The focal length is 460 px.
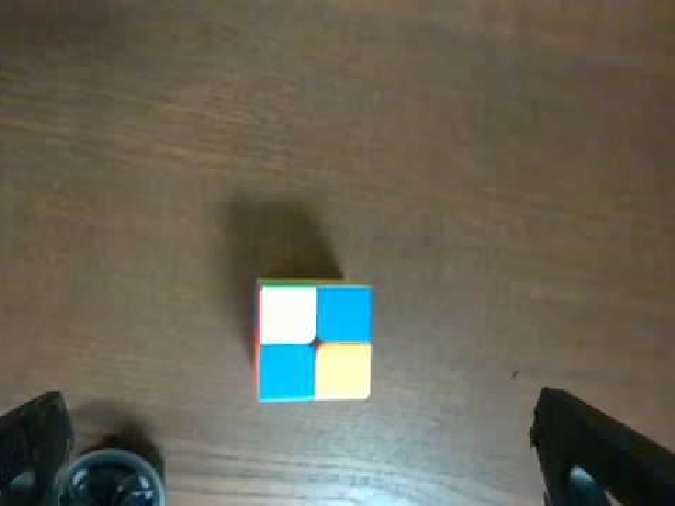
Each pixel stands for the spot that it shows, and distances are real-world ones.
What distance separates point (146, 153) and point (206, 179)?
33 millimetres

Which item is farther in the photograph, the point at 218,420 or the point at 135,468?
the point at 218,420

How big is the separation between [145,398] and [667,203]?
330 mm

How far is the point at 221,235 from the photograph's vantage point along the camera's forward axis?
0.784 feet

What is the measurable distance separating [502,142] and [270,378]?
19.0 cm

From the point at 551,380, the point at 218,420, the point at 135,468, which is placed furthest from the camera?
the point at 551,380

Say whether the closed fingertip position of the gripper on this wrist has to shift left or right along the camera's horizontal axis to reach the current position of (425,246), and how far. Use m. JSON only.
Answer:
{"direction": "right", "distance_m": 0.059}

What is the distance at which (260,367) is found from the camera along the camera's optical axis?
0.639 ft

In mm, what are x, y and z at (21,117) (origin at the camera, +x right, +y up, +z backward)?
(-160, 69, -214)

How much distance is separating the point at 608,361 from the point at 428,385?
0.12 meters

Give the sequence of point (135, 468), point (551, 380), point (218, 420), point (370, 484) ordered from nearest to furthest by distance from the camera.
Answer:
1. point (135, 468)
2. point (218, 420)
3. point (370, 484)
4. point (551, 380)

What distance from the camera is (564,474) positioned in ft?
0.27

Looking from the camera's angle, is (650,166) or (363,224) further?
(650,166)

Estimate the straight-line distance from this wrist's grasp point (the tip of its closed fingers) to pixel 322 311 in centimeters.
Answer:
10.7

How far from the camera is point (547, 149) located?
0.28m

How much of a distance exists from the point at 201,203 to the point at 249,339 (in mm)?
78

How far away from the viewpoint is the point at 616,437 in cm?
7.4

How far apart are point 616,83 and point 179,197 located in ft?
0.88

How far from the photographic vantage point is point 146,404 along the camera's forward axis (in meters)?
0.23

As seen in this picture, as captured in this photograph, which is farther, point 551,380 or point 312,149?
point 551,380

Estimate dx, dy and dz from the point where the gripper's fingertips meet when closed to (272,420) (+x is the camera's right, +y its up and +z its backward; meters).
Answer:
(-0.026, -0.057, -0.152)

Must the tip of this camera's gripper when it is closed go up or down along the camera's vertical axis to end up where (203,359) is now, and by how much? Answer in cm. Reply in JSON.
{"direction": "down", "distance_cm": 2.2}

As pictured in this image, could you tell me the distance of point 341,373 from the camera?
20.3cm

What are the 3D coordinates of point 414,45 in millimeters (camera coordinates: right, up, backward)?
(43, 117, -262)

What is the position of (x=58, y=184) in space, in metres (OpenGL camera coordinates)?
(-0.143, 0.035, -0.219)

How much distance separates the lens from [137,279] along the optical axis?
229 millimetres

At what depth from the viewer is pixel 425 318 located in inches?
10.49
